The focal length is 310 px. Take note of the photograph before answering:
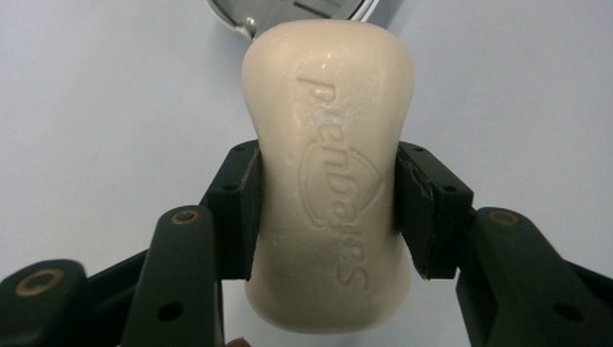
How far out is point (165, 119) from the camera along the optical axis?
0.197m

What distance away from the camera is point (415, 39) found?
197mm

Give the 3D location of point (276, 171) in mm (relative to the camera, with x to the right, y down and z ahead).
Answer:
(-9, -1, 93)

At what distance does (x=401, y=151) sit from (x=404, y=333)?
14.8 centimetres

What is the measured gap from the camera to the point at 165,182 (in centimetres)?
19.7

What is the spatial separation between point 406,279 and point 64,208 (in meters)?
0.207

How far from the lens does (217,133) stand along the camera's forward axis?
19.7cm

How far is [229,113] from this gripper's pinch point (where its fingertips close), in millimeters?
110

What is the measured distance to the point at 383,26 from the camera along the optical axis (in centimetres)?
19.7

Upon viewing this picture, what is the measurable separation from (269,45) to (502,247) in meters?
0.077

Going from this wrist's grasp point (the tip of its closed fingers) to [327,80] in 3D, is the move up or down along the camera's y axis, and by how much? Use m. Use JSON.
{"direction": "up", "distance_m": 0.021}

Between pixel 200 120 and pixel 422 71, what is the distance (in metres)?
0.144

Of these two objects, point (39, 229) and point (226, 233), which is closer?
point (226, 233)

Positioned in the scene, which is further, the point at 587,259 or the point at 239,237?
the point at 587,259

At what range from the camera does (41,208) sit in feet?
0.638

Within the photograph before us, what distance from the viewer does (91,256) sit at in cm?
19.5

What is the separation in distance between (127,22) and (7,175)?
121mm

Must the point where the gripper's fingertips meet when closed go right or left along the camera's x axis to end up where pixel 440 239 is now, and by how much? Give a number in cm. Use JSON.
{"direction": "right", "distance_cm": 2.9}

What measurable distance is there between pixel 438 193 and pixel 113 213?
19.5cm

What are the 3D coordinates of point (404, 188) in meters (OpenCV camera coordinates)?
(0.029, 0.004, 0.093)

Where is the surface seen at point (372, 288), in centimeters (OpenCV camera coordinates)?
(1.9, 3.4, 9.2)

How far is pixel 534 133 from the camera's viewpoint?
0.653 feet

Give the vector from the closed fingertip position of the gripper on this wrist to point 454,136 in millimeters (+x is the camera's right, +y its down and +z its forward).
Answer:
(89, -19, 91)

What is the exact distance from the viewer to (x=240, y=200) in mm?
76

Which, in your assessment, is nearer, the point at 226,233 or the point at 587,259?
the point at 226,233
